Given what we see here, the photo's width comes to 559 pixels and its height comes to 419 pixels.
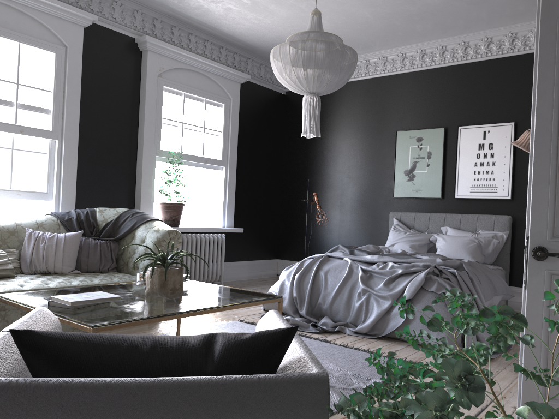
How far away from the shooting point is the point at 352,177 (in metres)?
8.26

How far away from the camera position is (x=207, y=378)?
0.93m

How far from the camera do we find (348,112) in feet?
27.4

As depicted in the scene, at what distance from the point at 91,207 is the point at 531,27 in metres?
6.29

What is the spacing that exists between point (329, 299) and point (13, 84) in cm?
417

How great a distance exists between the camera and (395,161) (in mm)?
7720

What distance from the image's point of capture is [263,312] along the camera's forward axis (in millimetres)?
5663

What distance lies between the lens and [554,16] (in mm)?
2571

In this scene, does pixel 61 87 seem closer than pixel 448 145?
Yes

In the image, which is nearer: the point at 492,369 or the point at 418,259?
the point at 492,369

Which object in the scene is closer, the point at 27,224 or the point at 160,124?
the point at 27,224

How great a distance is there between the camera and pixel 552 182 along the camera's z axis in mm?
2560

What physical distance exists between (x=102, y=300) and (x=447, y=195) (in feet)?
19.0

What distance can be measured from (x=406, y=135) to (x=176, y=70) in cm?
366

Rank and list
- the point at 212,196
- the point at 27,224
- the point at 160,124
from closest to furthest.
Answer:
1. the point at 27,224
2. the point at 160,124
3. the point at 212,196

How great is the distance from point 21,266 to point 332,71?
346cm

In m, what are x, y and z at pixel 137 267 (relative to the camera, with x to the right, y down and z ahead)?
(-1.51, 0.52, 5.15)

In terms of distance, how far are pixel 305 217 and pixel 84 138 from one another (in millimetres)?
4140

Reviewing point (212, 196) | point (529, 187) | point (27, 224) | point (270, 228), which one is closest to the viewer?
point (529, 187)

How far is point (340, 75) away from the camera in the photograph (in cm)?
417

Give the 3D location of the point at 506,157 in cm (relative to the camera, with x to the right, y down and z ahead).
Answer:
(314, -85, 669)

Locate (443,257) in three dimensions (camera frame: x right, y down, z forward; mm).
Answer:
(2106, 489, 6213)

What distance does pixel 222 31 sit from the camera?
7.36 m
